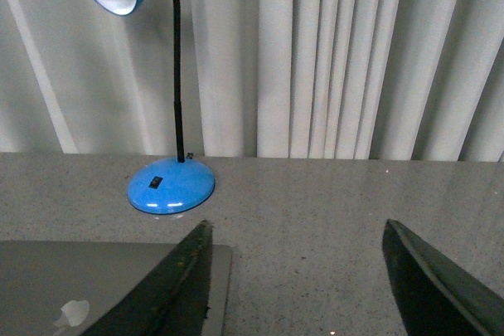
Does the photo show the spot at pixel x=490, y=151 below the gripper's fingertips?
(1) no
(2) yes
1
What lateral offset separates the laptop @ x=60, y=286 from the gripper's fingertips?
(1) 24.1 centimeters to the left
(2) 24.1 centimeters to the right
1
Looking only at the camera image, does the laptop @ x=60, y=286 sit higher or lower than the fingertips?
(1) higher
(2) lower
2
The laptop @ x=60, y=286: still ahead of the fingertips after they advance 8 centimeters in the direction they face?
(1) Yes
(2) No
1
